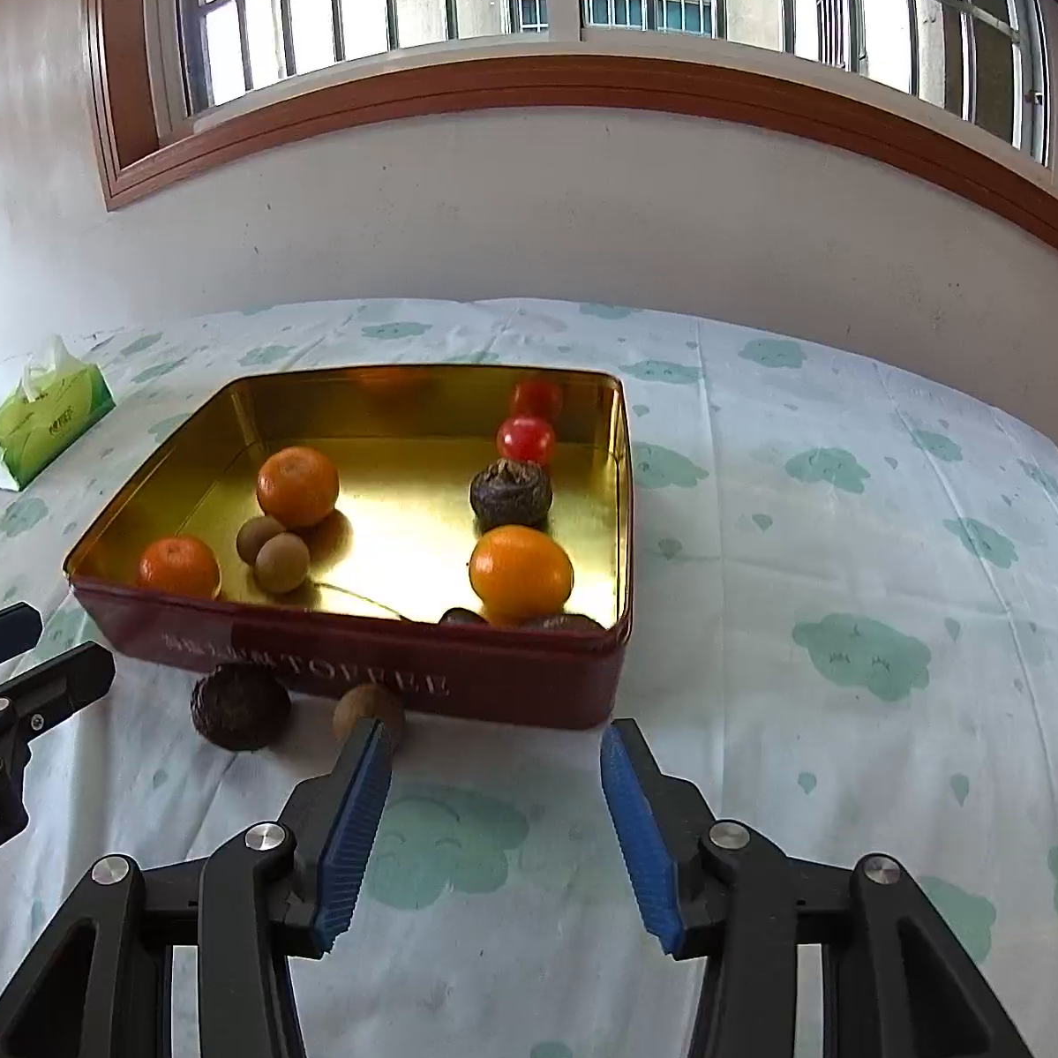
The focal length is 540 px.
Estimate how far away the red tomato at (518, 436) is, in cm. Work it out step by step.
True size ≈ 3.0 cm
Opposite edges: (498, 433), (555, 443)
Size in pixels = √((555 − 498)² + (443 − 433)²) = 58 px
Distance from the camera = focal length × true size ÷ size in pixels = 540 × 3.0 ÷ 58 = 27.9 cm
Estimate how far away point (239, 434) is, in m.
0.311
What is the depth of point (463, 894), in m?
0.147
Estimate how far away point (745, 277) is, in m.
0.490
